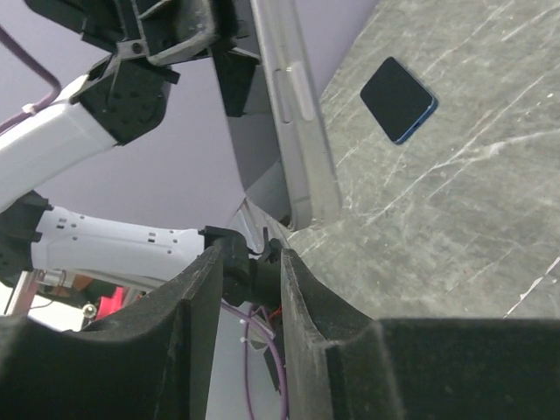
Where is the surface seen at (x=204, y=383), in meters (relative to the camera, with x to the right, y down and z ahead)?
(-0.023, 0.052, 0.112)

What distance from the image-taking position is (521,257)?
31.4cm

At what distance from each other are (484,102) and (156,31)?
0.345m

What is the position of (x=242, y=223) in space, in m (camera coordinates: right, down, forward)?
(-0.078, 0.028, 0.789)

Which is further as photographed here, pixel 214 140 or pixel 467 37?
pixel 214 140

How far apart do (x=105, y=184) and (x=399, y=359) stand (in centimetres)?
76.9

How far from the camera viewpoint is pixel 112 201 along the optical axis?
736 mm

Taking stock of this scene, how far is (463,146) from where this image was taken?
402 millimetres

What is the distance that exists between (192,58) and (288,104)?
0.292 feet

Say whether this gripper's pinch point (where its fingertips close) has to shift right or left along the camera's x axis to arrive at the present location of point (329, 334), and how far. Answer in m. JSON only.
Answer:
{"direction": "right", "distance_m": 0.021}

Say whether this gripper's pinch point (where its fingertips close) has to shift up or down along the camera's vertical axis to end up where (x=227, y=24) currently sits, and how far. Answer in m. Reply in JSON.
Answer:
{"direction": "up", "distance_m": 0.091}

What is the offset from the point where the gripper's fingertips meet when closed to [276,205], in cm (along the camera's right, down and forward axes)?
(1.0, -2.0, 0.3)

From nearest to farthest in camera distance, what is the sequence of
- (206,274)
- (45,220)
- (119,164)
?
(206,274)
(45,220)
(119,164)

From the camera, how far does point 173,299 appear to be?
3.53 inches

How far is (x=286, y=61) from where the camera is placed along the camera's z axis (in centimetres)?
12.1

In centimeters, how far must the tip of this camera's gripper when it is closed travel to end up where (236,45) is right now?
8.5

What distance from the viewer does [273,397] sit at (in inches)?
19.86

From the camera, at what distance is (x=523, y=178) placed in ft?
1.106

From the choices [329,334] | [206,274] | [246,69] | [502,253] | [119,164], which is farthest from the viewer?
[119,164]

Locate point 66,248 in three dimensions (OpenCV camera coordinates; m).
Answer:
(-0.247, 0.044, 0.428)

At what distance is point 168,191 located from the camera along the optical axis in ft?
2.497

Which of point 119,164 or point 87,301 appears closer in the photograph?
point 119,164

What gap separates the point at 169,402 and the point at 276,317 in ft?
1.603

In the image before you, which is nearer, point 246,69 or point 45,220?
point 246,69

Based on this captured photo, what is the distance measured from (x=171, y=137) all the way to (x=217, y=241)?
302 millimetres

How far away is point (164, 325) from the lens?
2.89 inches

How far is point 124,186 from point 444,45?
23.25 inches
